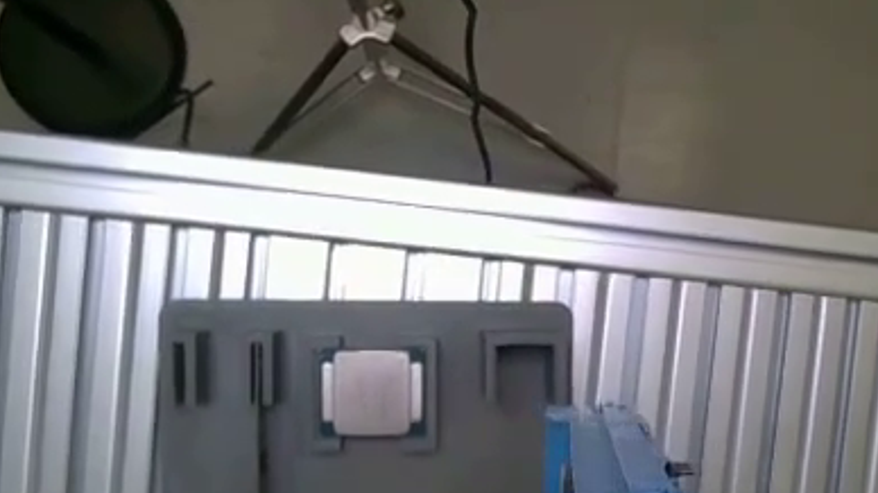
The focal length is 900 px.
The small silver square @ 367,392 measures 4.4 cm across.
